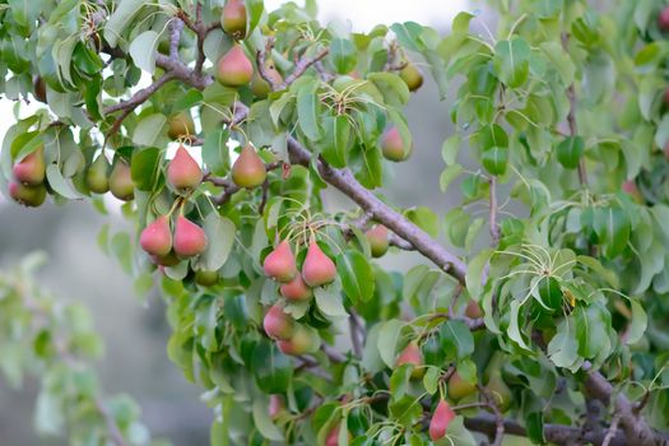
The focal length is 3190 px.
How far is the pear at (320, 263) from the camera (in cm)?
312.4
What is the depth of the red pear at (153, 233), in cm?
313.2
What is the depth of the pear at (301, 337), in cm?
327.1
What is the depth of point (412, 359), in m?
3.270
